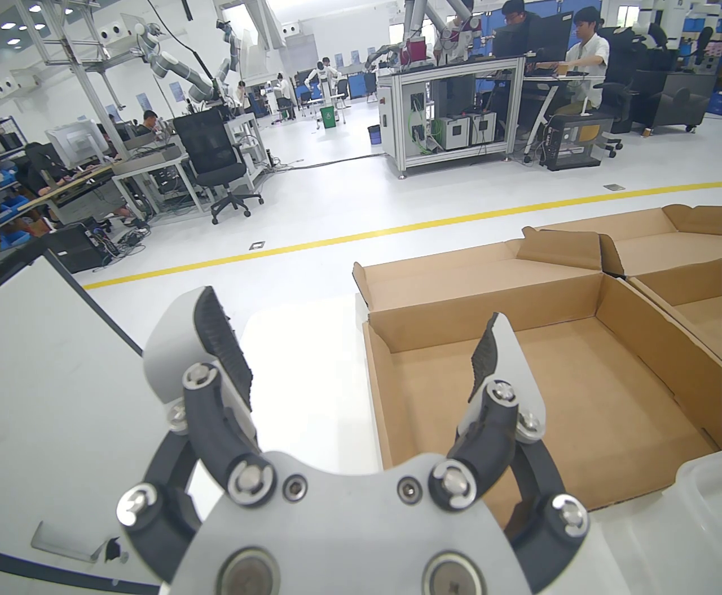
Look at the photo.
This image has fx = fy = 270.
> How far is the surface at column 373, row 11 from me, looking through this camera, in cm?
451.0 centimeters
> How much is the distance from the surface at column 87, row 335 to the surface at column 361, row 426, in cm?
51.5 centimeters
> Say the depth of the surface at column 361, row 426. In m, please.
0.311 meters
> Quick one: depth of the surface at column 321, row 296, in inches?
64.7 inches
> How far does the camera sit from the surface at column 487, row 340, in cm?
10.7 centimeters
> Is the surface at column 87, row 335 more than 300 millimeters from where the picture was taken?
Yes
